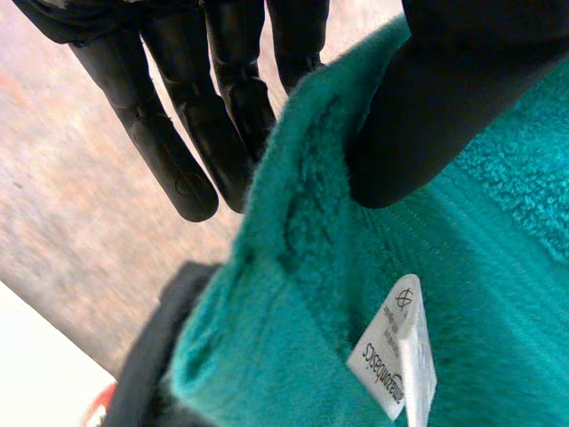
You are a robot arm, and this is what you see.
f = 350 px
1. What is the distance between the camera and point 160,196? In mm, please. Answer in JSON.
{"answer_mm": 647}
